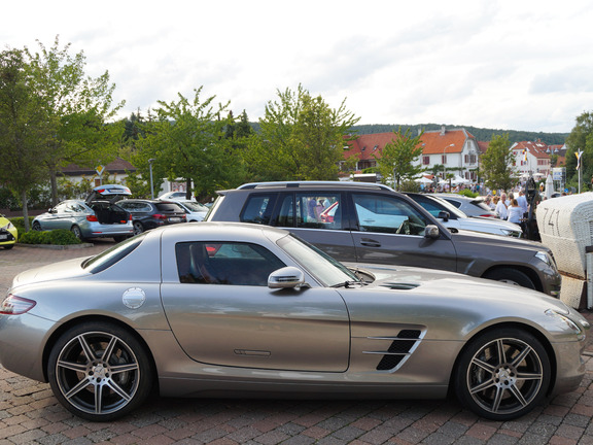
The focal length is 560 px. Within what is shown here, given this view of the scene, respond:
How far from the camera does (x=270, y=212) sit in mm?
6819

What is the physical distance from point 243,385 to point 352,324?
89cm

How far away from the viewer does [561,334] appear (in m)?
4.02

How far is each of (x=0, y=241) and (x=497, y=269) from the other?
611 inches

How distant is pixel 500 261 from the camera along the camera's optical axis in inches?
265

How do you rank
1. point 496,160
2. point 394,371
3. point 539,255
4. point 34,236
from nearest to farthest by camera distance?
point 394,371 → point 539,255 → point 34,236 → point 496,160

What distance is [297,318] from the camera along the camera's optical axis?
12.8 feet

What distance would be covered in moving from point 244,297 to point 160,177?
28.3 m

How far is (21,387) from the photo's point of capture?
4757mm

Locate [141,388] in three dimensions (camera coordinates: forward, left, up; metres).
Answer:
(3.99, 1.11, -1.19)

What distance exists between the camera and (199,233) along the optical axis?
431 centimetres

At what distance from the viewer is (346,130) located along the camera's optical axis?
99.1 feet

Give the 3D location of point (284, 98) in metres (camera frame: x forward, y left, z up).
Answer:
(32.37, 0.69, 7.19)

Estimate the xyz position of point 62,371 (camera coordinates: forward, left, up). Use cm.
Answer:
(401, 168, -107)

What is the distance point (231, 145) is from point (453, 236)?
25519mm

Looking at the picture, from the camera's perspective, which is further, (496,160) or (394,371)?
(496,160)

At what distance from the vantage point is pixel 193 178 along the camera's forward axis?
29933 mm

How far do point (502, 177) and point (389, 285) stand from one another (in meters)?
57.2

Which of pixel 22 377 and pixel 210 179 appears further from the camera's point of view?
pixel 210 179

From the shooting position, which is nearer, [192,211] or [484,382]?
[484,382]

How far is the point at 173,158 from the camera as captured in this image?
96.7 feet

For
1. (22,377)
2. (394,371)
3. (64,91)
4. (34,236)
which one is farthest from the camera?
(64,91)

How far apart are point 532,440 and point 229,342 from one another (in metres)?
2.13
